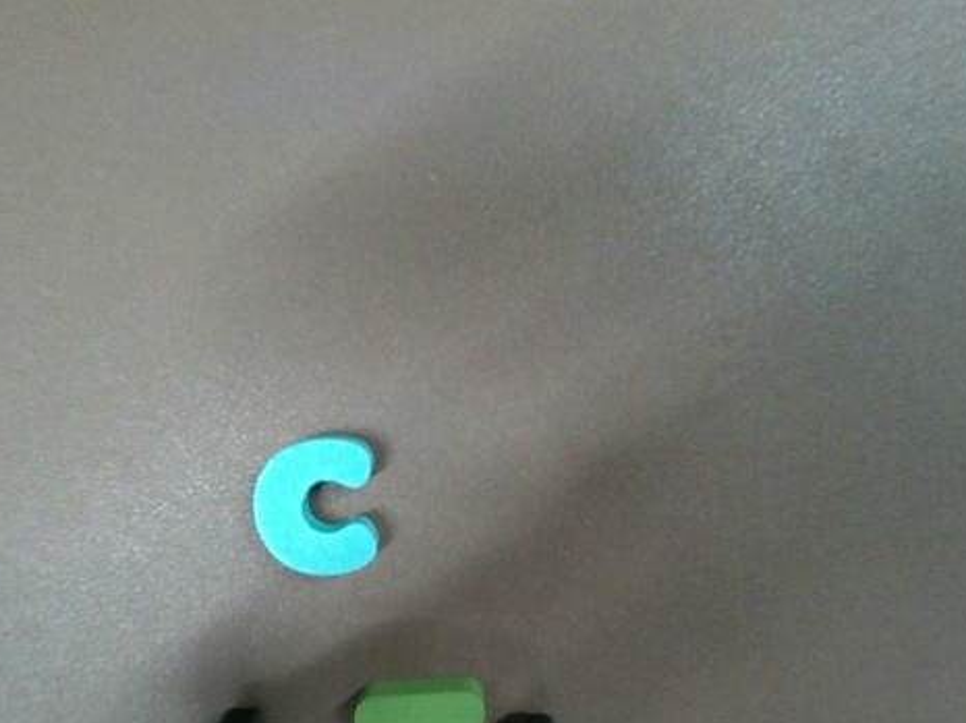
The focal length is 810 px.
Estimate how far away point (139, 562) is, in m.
0.151
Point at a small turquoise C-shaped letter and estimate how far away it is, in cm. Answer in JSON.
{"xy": [314, 545], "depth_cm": 14.3}
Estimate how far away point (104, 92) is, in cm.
14.2
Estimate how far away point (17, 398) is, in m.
0.148
